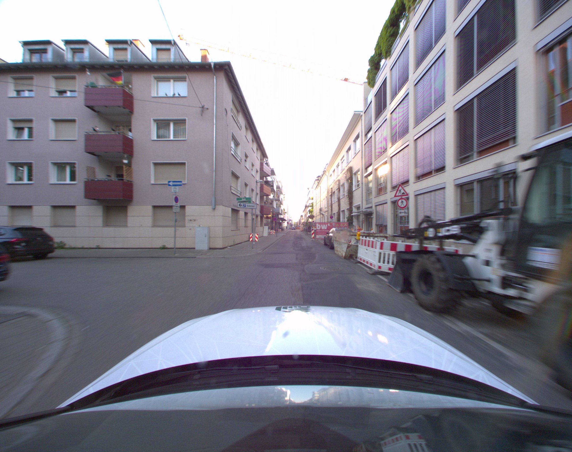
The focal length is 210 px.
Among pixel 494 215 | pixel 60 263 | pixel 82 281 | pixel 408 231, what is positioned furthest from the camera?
pixel 60 263

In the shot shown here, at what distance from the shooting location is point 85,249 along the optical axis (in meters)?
13.6

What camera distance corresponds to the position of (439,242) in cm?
527

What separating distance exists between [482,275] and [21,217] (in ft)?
76.3

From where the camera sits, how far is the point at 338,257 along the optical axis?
10.5m

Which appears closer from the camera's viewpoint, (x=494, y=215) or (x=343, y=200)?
(x=494, y=215)

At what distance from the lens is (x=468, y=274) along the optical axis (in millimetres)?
3461

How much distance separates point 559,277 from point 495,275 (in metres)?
1.19

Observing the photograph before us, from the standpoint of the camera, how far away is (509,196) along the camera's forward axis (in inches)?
107

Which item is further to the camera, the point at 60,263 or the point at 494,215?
the point at 60,263

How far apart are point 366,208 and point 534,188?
1960cm

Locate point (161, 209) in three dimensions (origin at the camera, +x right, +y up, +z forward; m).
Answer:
(-8.31, 0.98, 13.88)

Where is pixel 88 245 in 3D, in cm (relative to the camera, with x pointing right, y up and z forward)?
(-1296, -135, 1375)

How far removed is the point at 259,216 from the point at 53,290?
71.6 feet

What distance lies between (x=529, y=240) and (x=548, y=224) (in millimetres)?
485

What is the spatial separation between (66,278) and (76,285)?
1223 mm

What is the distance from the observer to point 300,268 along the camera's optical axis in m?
7.49

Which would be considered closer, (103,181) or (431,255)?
(431,255)

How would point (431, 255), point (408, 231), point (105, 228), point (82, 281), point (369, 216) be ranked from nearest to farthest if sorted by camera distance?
point (431, 255) → point (408, 231) → point (82, 281) → point (105, 228) → point (369, 216)

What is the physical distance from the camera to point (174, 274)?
6722mm

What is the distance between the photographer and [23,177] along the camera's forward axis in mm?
14417

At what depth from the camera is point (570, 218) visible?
2167 millimetres

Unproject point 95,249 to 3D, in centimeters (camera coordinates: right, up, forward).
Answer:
(-1250, -157, 1374)
